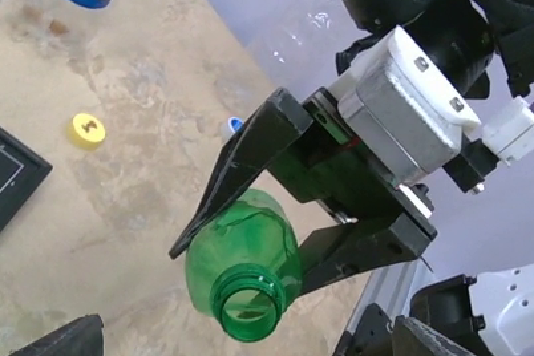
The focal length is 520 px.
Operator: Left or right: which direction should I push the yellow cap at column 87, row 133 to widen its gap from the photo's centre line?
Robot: Left.
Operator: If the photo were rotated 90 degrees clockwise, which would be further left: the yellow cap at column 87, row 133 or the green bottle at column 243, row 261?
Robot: The green bottle.
